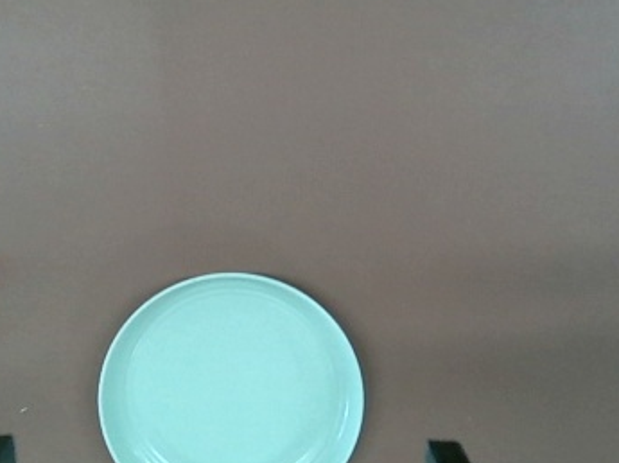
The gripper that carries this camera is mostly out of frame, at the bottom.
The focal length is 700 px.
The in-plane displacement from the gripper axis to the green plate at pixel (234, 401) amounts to 15 millimeters to the left and 135 millimeters down.
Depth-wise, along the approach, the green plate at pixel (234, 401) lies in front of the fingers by 358 millimeters.
